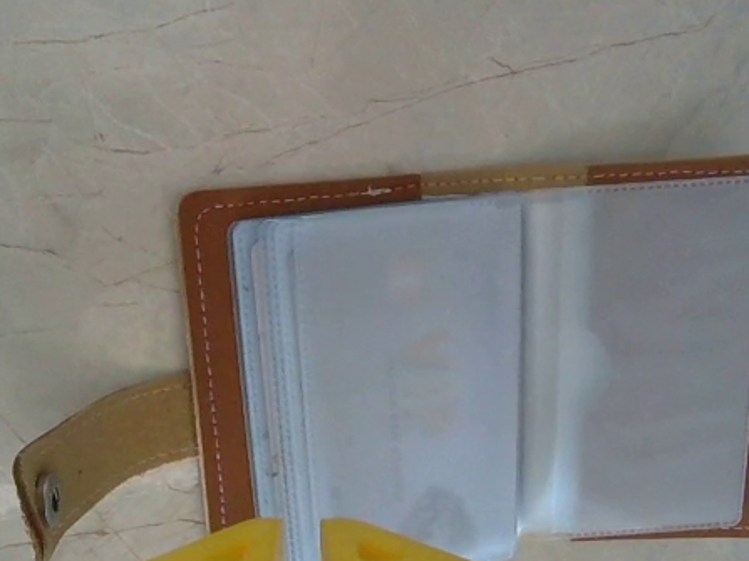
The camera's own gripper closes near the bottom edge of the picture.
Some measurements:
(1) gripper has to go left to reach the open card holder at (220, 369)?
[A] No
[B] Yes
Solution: B
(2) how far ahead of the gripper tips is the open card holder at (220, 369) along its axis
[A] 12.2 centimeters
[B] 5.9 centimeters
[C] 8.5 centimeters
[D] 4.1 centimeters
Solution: B
